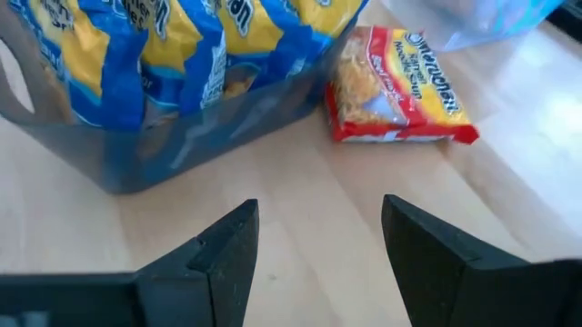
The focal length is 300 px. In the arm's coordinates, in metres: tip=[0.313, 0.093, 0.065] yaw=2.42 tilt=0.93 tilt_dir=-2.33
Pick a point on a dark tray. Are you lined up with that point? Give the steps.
Dark tray: at (173, 144)
Going straight down, the gripper lands at: (300, 266)
Error right in the image ≈ -0.077 m
Error up in the image ≈ 0.057 m
Image right, in the arm's axes = (cos(yaw), sin(yaw)) = (cos(2.42), sin(2.42)) = (-0.751, 0.661)
Image up, in the arm's axes = (-sin(yaw), cos(yaw)) = (-0.661, -0.751)
Move = error right × image right + error up × image up = -0.077 × (-0.751, 0.661) + 0.057 × (-0.661, -0.751) = (0.020, -0.094) m
New position = tip + move = (0.313, 0.093) + (0.020, -0.094) = (0.333, -0.001) m
Length of the move = √(0.020² + (-0.094)²) = 0.096 m
Lined up (within 0.02 m)? 0.096 ≥ 0.02, so no
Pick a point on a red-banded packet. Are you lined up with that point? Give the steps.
Red-banded packet: at (395, 86)
Going straight down, the gripper lands at: (300, 266)
Error right in the image ≈ 0.075 m
Error up in the image ≈ 0.134 m
Image right, in the arm's axes = (cos(yaw), sin(yaw)) = (cos(2.42), sin(2.42)) = (-0.751, 0.661)
Image up, in the arm's axes = (-sin(yaw), cos(yaw)) = (-0.661, -0.751)
Move = error right × image right + error up × image up = 0.075 × (-0.751, 0.661) + 0.134 × (-0.661, -0.751) = (-0.145, -0.051) m
New position = tip + move = (0.313, 0.093) + (-0.145, -0.051) = (0.168, 0.042) m
Length of the move = √((-0.145)² + (-0.051)²) = 0.154 m
Lined up (within 0.02 m)? 0.154 ≥ 0.02, so no
